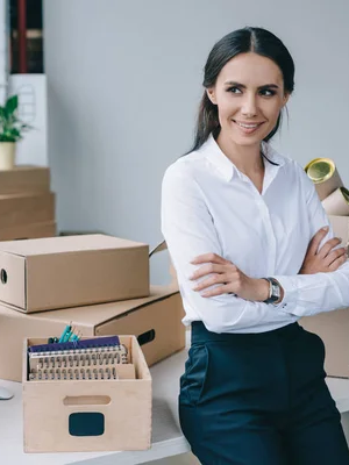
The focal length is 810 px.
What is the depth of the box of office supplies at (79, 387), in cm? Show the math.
Endpoints: (22, 393), (152, 393)
True size ≈ 24.6 cm
Size in the image = 152 - 22 = 130 px
Depth = focal length * true size / size in the image = 810 * 24.6 / 130 = 153.3 cm
